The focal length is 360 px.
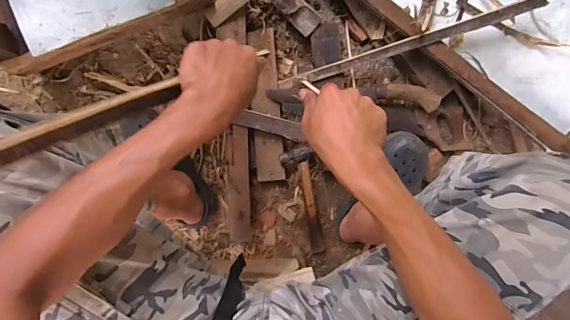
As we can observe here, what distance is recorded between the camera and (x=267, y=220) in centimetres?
82.8

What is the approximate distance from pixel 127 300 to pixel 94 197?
144 millimetres

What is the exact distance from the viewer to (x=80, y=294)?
0.37 meters

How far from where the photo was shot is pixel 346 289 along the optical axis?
0.49 metres

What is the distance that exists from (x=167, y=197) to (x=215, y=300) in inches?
9.37

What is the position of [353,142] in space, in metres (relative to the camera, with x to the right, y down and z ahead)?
(0.071, -0.019, 0.375)

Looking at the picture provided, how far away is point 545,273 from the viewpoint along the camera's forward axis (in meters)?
0.37

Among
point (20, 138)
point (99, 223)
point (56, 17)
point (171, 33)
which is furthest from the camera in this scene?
point (171, 33)

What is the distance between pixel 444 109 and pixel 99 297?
754 millimetres

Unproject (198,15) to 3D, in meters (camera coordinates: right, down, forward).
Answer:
(-0.187, -0.312, 0.783)

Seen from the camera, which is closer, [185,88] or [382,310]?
[185,88]

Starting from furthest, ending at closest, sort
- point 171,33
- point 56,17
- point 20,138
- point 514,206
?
point 171,33, point 56,17, point 514,206, point 20,138

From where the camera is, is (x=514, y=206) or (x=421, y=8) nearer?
(x=514, y=206)

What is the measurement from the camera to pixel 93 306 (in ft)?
1.25

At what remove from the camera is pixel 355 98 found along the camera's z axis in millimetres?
396

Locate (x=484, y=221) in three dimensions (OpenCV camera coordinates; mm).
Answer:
(209, 65, 379)

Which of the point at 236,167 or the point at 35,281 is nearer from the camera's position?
the point at 35,281

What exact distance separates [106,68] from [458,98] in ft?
2.55

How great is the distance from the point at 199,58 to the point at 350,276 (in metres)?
0.33

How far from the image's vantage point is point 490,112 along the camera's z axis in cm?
82.4

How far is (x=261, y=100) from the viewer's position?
777mm

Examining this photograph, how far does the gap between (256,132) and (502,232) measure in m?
0.51

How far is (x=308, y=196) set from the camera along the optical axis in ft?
2.60
